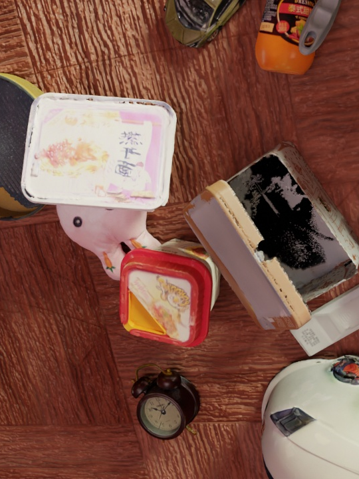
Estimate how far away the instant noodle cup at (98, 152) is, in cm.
74.5
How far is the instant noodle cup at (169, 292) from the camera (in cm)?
77.1
